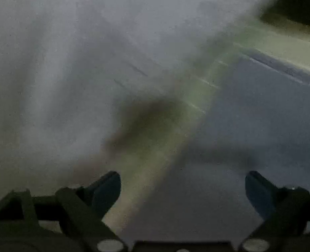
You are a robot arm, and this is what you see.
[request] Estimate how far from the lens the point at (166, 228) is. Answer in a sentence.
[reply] Looking through the camera, the point at (166, 228) is about 262 millimetres away.
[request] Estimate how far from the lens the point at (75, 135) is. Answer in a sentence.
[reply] Looking through the camera, the point at (75, 135) is about 224 millimetres away.
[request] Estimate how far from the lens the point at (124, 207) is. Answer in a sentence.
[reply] Looking through the camera, the point at (124, 207) is about 321 millimetres away.
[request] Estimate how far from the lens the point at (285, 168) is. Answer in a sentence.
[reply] Looking through the camera, the point at (285, 168) is about 206 millimetres away.
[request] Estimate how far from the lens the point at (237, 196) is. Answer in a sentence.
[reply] Looking through the camera, the point at (237, 196) is about 226 millimetres away.
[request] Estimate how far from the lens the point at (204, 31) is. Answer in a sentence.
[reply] Looking through the camera, the point at (204, 31) is about 222 millimetres away.
